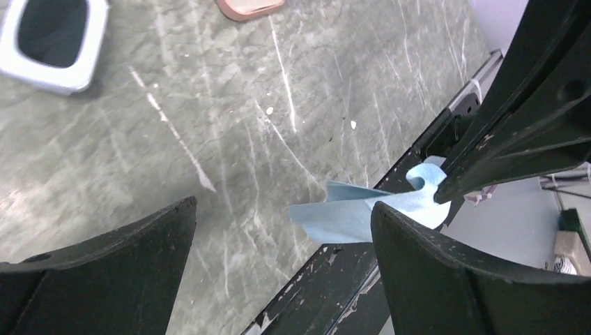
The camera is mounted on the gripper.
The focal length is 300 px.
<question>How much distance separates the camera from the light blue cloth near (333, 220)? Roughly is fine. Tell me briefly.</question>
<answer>Roughly 21 cm.</answer>
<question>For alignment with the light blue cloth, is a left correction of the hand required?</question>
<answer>No.</answer>
